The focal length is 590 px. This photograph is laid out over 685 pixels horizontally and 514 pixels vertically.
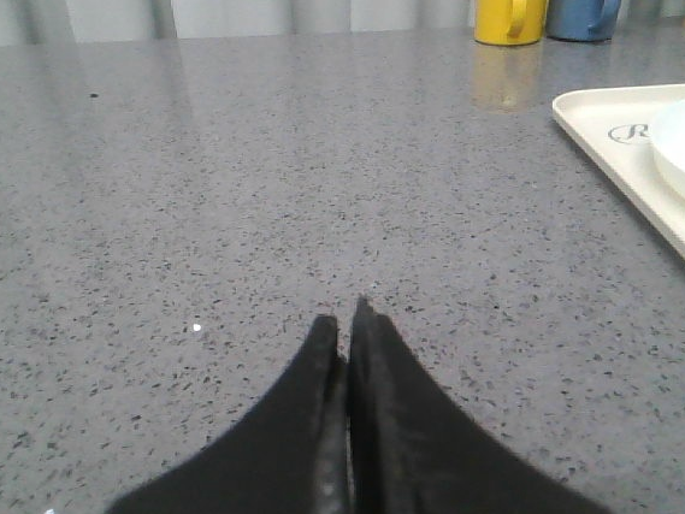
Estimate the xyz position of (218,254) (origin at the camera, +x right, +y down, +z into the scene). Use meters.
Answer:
(-0.057, -0.001, 0.273)

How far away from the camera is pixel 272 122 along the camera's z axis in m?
0.424

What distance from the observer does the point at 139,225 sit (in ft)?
0.987

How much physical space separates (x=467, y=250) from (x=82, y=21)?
1.932 ft

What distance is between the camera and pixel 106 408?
7.72 inches

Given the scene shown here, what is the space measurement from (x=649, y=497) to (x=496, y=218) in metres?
0.153

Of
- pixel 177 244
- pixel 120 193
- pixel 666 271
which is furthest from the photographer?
pixel 120 193

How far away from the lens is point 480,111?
0.425 m

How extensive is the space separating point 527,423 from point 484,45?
1.644 ft

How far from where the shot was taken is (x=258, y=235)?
0.939 feet

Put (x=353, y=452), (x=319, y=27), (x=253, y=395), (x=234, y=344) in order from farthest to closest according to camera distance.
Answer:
1. (x=319, y=27)
2. (x=234, y=344)
3. (x=253, y=395)
4. (x=353, y=452)

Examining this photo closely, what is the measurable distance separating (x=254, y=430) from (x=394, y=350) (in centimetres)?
3.2

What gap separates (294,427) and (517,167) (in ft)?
0.953

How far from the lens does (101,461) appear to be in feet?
0.587

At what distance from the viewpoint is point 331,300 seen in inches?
9.40

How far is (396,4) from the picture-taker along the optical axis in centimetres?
66.1

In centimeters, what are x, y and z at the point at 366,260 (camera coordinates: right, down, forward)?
(1.1, 0.2, 26.2)

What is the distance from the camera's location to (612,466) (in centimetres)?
16.7

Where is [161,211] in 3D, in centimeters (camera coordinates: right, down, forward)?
(-9.5, -2.4, 31.4)

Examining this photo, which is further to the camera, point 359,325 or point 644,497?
point 644,497

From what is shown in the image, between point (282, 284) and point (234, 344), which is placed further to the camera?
point (282, 284)

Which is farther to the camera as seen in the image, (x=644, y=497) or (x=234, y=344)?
(x=234, y=344)

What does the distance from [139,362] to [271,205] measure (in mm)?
123
